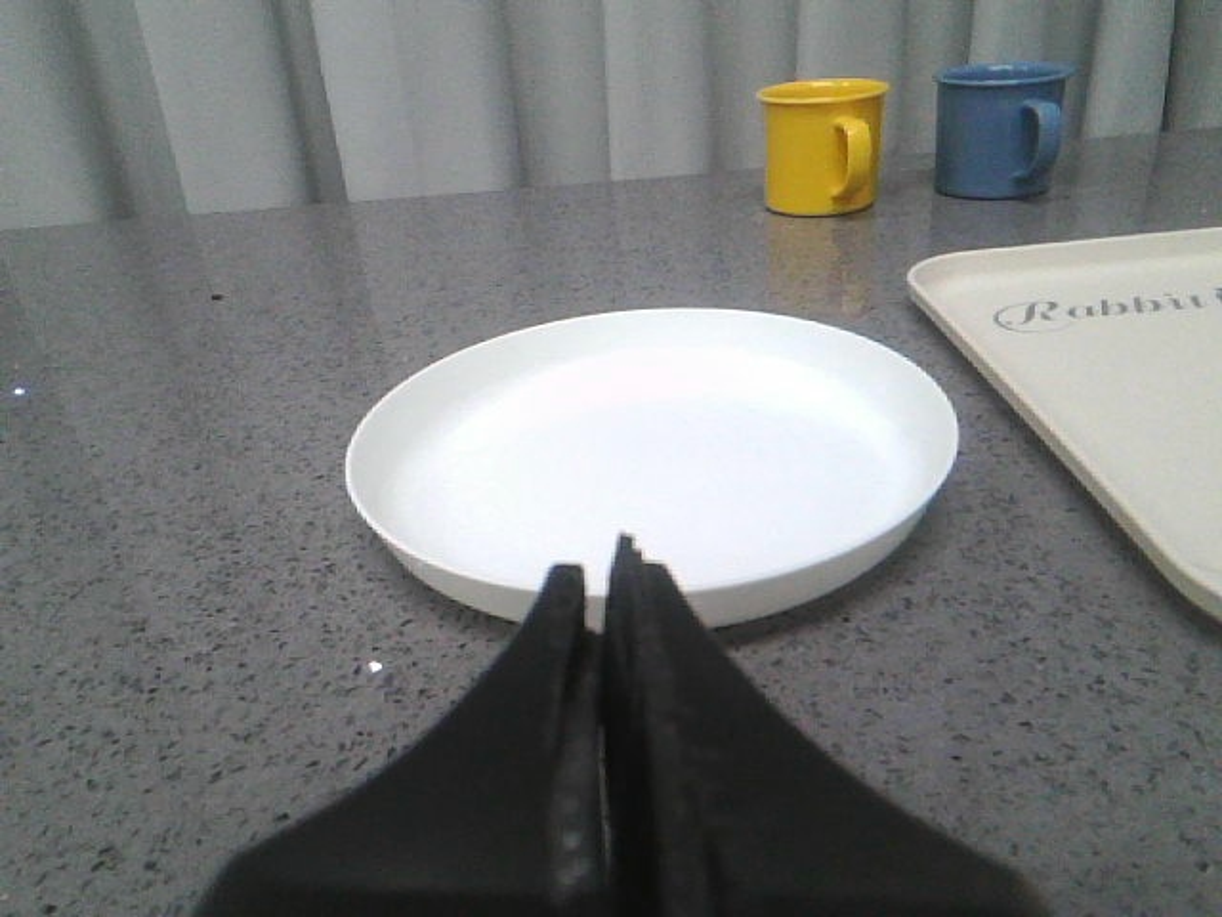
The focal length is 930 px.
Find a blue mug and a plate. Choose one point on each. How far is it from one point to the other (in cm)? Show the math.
Blue mug: at (999, 109), depth ≈ 53.4 cm
Plate: at (766, 449), depth ≈ 30.6 cm
Offset across the image ≈ 25.0 cm
Depth offset = 53.4 − 30.6 = 22.8 cm
Distance = √(offset across the image² + depth offset²) = √(25.0² + 22.8²) = 33.8 cm
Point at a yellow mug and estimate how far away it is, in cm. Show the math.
Location: (821, 123)
Edge pixels: (766, 147), (879, 147)
Size in pixels = 879 − 766 = 113 px
Physical size ≈ 6.6 cm
Depth = focal length × physical size ÷ size in pixels = 930 × 6.6 ÷ 113 = 54.3 cm
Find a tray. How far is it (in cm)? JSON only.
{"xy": [1096, 333], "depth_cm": 35.7}
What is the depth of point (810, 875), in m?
0.058
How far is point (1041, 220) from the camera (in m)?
0.513
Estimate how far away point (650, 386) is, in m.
0.356
